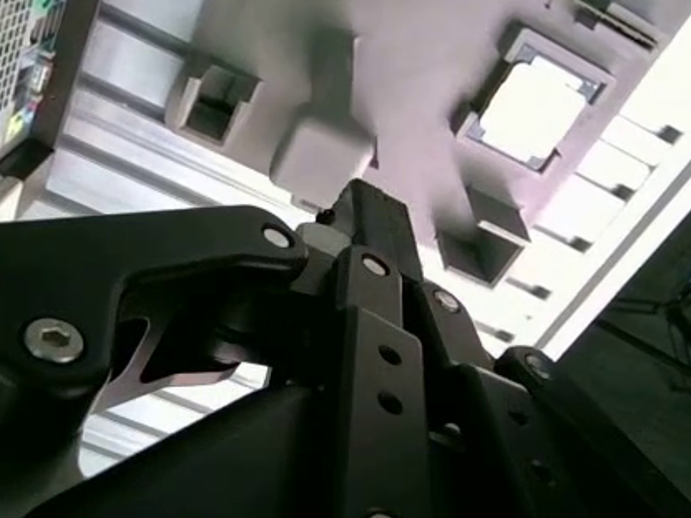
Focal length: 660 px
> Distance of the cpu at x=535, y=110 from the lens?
34.0 centimetres
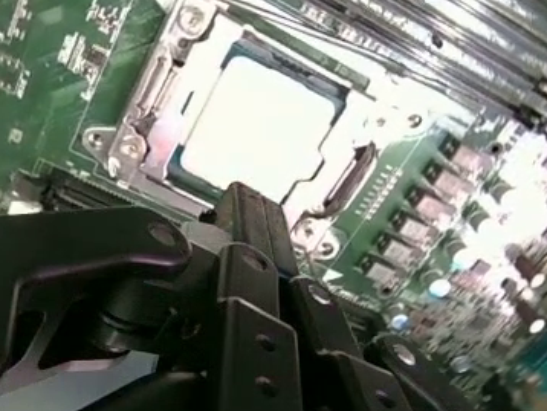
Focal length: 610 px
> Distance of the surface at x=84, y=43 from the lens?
19.5 centimetres
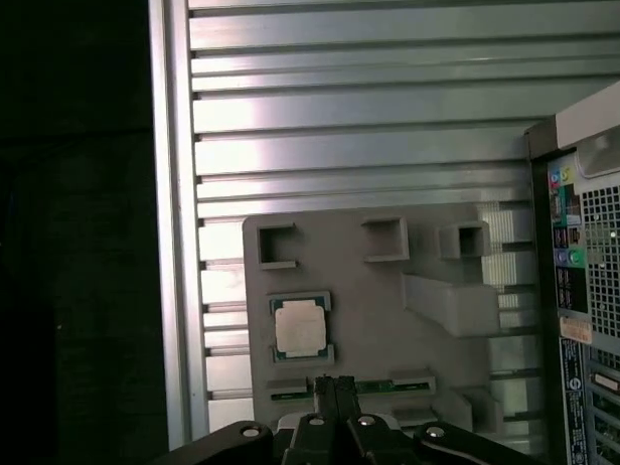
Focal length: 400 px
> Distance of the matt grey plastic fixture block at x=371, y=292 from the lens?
36.4 centimetres
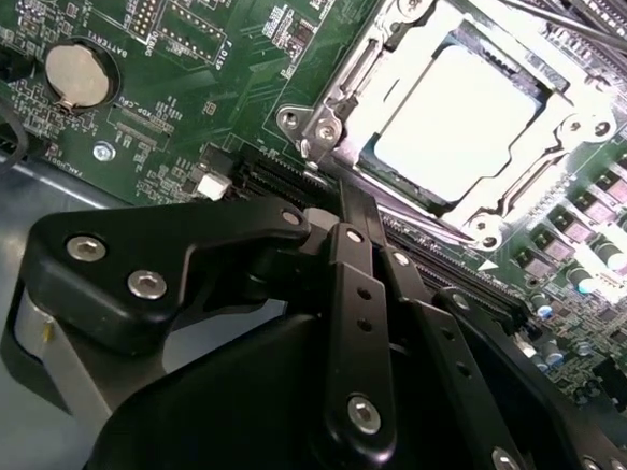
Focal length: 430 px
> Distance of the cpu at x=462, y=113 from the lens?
13.9 centimetres
